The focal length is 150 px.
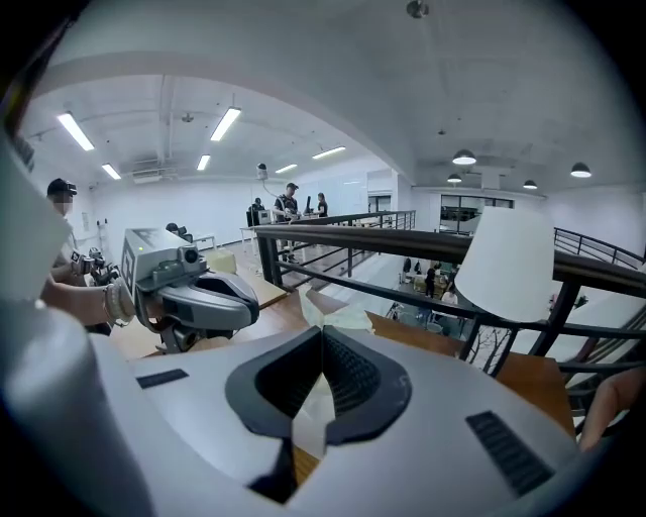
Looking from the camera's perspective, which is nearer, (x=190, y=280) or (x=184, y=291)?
(x=184, y=291)

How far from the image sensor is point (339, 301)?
0.593 metres

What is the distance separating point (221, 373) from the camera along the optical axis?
4.2 centimetres

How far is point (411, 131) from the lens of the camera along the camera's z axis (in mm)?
2688

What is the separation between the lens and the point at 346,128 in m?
1.683

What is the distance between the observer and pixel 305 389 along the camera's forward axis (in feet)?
0.270

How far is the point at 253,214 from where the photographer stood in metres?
3.993

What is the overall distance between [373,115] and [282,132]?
2.614m

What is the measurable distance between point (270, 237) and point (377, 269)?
6.405 feet

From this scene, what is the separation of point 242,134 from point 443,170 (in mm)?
6293

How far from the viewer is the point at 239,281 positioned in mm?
164

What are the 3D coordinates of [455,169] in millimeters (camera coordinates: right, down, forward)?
(4371, -2852, 3793)

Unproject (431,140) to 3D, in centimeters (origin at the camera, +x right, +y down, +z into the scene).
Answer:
(269.5, -287.6, 287.6)

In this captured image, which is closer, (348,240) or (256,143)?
(348,240)

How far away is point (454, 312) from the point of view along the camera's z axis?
1.289ft

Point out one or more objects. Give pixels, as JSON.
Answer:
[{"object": "tissue", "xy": [336, 315]}]

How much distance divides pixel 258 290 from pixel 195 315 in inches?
24.21

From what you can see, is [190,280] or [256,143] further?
[256,143]
